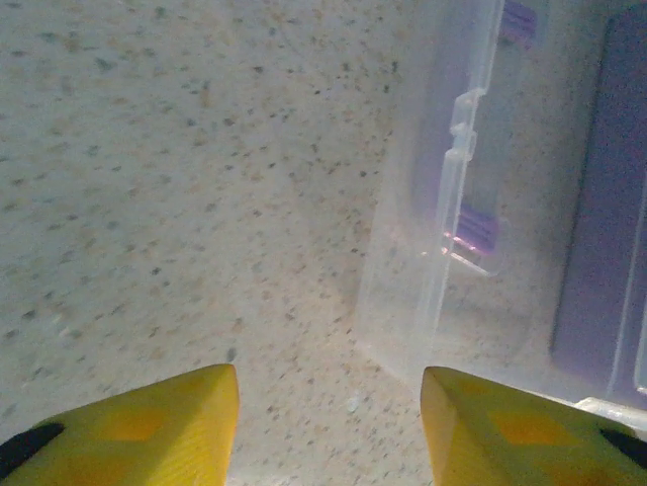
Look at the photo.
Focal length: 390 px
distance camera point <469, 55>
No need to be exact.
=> 132 millimeters.
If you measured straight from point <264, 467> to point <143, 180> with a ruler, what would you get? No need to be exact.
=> 119 millimeters.
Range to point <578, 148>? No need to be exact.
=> 257 millimeters.
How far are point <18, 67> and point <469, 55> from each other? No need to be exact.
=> 138 millimeters.
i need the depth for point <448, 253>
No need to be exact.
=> 125 millimeters.
